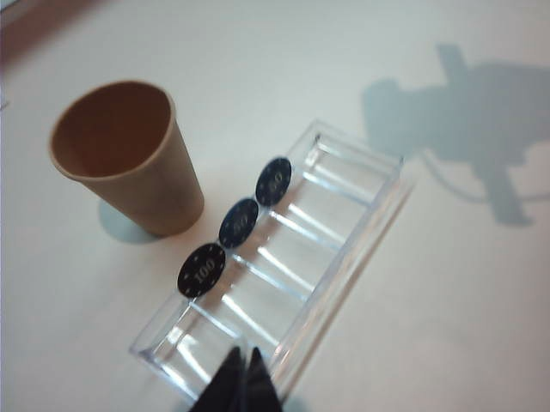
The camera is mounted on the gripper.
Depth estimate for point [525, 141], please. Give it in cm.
~29.5cm.
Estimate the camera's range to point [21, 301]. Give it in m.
~0.277m.
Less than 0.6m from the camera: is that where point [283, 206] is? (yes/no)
Yes.
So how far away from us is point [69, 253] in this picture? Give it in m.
~0.292m.
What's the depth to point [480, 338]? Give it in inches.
~9.0in.
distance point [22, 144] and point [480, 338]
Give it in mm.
~398mm.
